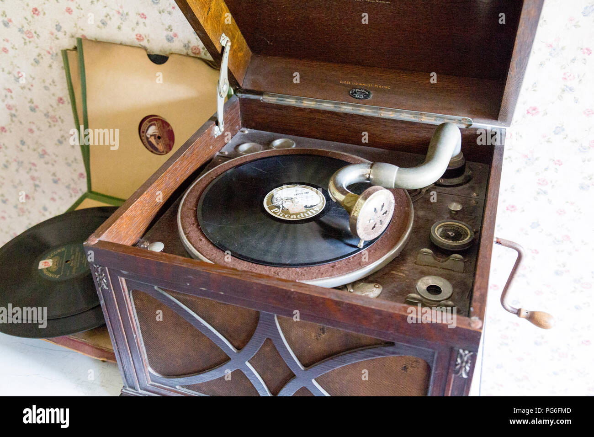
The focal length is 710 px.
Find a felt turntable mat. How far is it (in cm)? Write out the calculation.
Pixel: (287, 272)
Edge pixels: (178, 218), (405, 232)
Span in the image = √((405 - 178)² + (232 - 218)²) = 227 px
Physical span ≈ 28.6 cm
Depth = focal length · physical span / span in the image = 710 · 28.6 / 227 = 89.5 cm
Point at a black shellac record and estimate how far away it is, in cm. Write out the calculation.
Pixel: (279, 211)
Edge pixels: (199, 205), (373, 240)
Span in the image = √((373 - 199)² + (240 - 205)²) = 177 px
Physical span ≈ 23.6 cm
Depth = focal length · physical span / span in the image = 710 · 23.6 / 177 = 94.7 cm
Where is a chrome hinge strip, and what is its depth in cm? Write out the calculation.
Pixel: (365, 109)
Edge pixels: (241, 94), (472, 123)
Span in the image = √((472 - 241)² + (123 - 94)²) = 233 px
Physical span ≈ 35.4 cm
Depth = focal length · physical span / span in the image = 710 · 35.4 / 233 = 107.9 cm
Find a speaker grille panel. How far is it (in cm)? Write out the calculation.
Pixel: (265, 352)
Edge pixels: (140, 330), (427, 381)
Span in the image = √((427 - 140)² + (381 - 330)²) = 291 px
Physical span ≈ 34.9 cm
Depth = focal length · physical span / span in the image = 710 · 34.9 / 291 = 85.2 cm
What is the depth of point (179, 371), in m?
0.930
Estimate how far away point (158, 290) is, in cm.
84.4
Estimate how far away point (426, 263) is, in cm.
88.5
